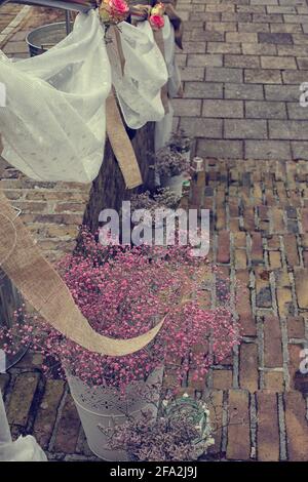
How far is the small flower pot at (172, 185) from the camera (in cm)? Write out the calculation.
Edges: (159, 181), (184, 181)
Real size ≈ 23.6 cm
Apparent size = 184 − 159 = 25 px
Focal length ≈ 600 px
Depth = focal length × real size / apparent size = 600 × 23.6 / 25 = 566.4 cm
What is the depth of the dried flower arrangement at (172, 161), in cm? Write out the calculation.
Edges: (155, 162), (190, 162)
Real size ≈ 32.7 cm
Apparent size = 190 − 155 = 35 px
Depth = focal length × real size / apparent size = 600 × 32.7 / 35 = 560.6 cm
